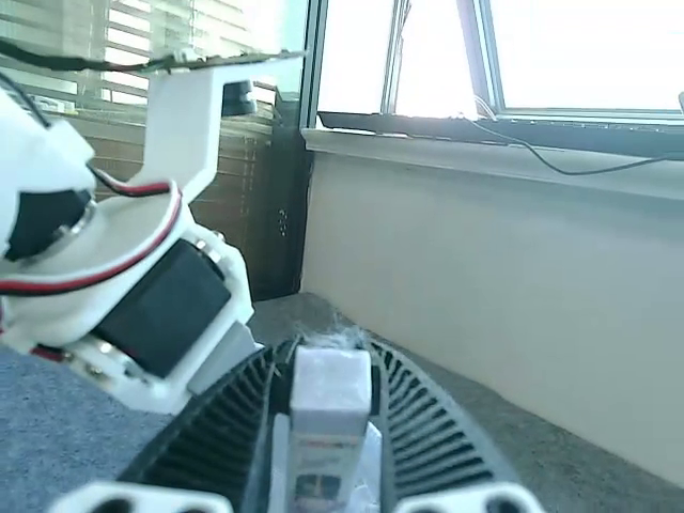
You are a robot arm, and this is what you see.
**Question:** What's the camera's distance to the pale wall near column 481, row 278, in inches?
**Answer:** Approximately 21.7in.

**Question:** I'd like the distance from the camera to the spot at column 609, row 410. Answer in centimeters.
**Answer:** Approximately 46.7cm.

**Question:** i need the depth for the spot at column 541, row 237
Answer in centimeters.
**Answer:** Approximately 49.3cm.

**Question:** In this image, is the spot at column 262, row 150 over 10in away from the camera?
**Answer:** Yes.

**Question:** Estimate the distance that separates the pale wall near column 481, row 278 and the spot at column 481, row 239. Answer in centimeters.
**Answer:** Approximately 4.4cm.

